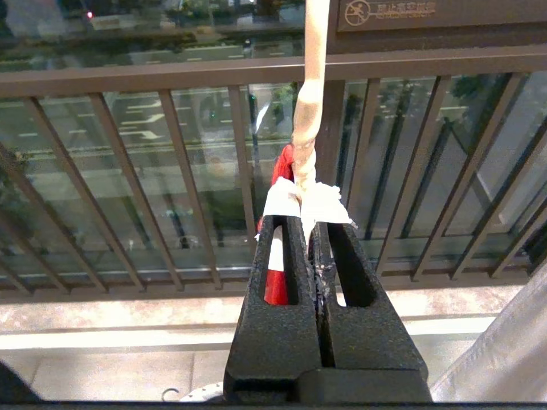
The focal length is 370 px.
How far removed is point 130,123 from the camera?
751 mm

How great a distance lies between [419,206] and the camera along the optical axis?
3.161ft

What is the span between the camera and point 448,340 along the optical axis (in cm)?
126.3

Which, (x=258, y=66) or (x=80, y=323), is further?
(x=80, y=323)

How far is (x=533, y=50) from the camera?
23.26 inches

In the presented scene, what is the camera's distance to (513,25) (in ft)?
1.97

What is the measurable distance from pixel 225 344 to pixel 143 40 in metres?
1.06

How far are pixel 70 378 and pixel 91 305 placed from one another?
377 millimetres

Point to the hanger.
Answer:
(308, 142)

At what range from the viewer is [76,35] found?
63.8 centimetres

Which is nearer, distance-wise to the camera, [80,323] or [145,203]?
[145,203]

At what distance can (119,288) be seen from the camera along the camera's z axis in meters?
1.26

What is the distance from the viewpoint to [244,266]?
1188mm

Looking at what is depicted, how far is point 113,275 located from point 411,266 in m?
0.98

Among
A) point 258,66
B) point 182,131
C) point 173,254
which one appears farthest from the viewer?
point 173,254

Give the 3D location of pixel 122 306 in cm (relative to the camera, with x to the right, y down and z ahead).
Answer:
(-51.9, 34.8, 125.4)

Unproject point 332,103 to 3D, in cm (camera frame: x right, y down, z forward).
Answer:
(11.3, -19.3, 70.4)

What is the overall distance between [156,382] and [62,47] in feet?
3.88
